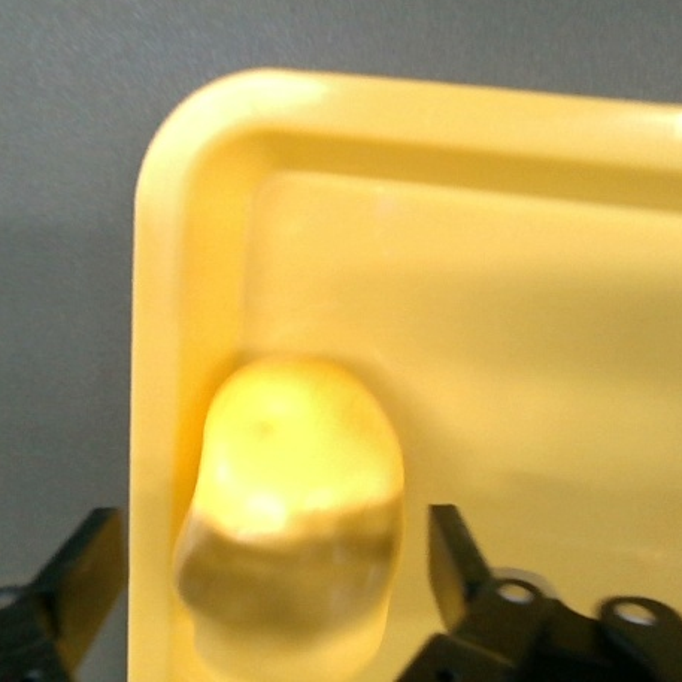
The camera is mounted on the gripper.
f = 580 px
How far away along the pointing direction is the tray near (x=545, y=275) from the gripper fingertips?
Answer: 15 mm
How far do you have to raise or lower the gripper, in its own frame, to point straight at the tray?
Answer: up: 78 mm
What's the horizontal offset of the tray from the tool tip in this view?
Answer: right: 79 mm
